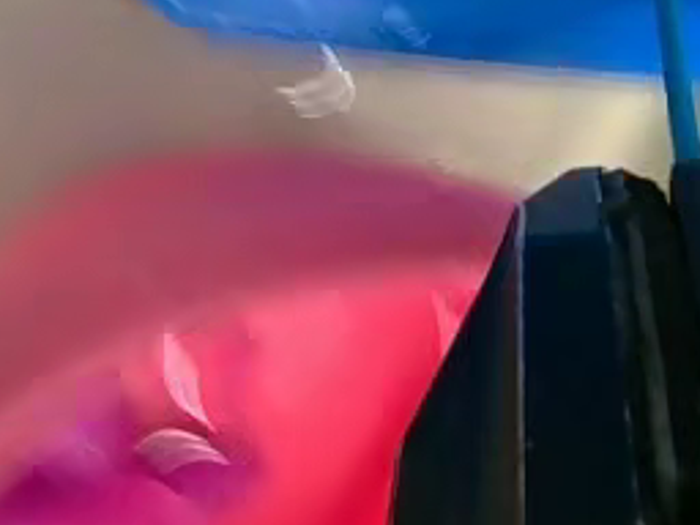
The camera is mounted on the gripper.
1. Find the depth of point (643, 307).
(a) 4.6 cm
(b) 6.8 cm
b
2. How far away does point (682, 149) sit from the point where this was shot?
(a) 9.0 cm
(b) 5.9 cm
a
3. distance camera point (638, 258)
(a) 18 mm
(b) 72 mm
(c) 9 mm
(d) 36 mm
b
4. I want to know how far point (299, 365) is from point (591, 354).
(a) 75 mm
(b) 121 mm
b
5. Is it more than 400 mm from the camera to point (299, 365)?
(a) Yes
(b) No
b
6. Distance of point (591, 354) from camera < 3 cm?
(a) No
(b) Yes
a
